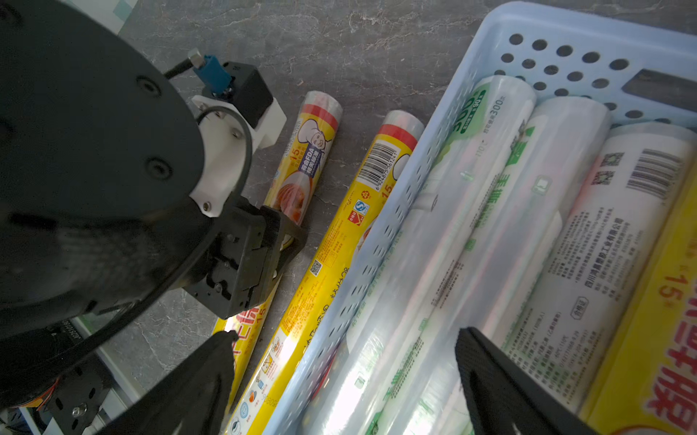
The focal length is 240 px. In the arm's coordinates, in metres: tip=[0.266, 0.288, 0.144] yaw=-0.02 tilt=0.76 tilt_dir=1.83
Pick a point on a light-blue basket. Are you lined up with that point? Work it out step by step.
Light-blue basket: at (574, 53)
Spot straight below the gripper: (375, 318)
Offset right in the picture ≈ 0.138 m
Offset up in the picture ≈ 0.159 m
Picture right, in the arm's axes = (cos(yaw), sin(yaw)) = (cos(-0.02), sin(-0.02)) = (1.000, -0.020)
Picture up, in the arm's axes = (-sin(yaw), cos(yaw)) = (0.020, 1.000)
Move = offset right × picture right + offset up × picture up = 0.138 × (1.000, -0.020) + 0.159 × (0.020, 1.000) = (0.141, 0.156) m
New position = tip + move = (0.266, 0.288) + (0.141, 0.156) = (0.407, 0.444) m
Distance to move = √(0.141² + 0.156²) = 0.210 m
Lined up (within 0.02 m)? 0.210 ≥ 0.02, so no
